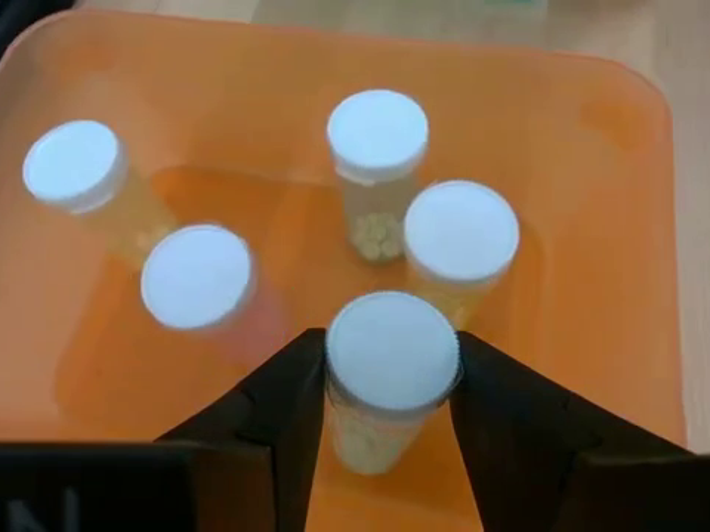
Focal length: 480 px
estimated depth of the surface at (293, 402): 72 mm
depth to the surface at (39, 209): 142 mm
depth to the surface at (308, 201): 188 mm
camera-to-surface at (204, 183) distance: 194 mm
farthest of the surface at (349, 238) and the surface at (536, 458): The surface at (349, 238)
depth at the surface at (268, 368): 83 mm
